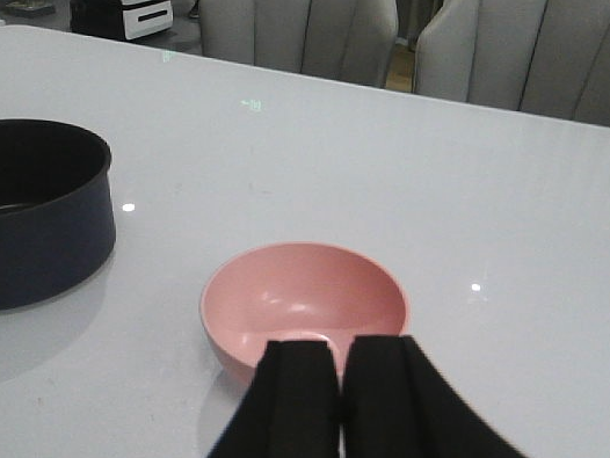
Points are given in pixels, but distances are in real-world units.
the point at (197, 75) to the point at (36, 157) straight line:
418 millimetres
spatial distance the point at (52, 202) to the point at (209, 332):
153 millimetres
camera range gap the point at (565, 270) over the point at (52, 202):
112 millimetres
